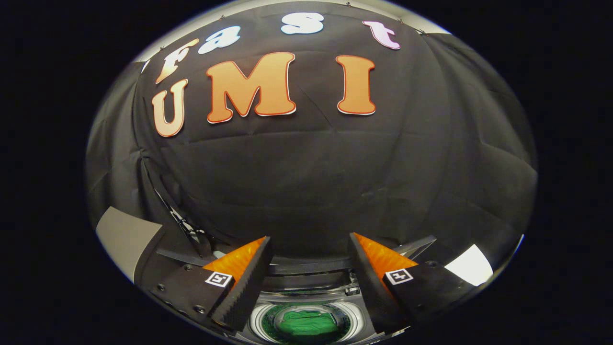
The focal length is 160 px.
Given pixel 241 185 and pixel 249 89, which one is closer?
pixel 249 89

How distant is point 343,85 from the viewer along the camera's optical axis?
1.657 feet

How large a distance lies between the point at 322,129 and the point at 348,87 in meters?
0.23

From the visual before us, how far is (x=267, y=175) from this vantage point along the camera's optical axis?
26.53 inches

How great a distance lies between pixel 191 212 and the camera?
0.89 meters

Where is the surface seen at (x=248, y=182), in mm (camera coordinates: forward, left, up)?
(692, 289, -19)

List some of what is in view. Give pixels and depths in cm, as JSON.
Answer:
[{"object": "black cloth wall", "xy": [311, 182], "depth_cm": 69.7}]

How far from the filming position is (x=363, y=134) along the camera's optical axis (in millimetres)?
605

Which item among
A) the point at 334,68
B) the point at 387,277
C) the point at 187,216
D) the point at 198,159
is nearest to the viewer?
the point at 387,277

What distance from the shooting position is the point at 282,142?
605 mm

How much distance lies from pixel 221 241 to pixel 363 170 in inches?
44.97

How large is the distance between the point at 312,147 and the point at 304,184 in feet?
0.64

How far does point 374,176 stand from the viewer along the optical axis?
70.3 centimetres

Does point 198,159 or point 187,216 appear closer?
point 198,159

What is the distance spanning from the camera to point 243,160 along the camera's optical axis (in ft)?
2.09

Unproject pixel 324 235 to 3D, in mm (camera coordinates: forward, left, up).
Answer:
(870, -87, -384)

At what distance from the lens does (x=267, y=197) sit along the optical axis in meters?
0.73

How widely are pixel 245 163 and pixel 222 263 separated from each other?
617mm
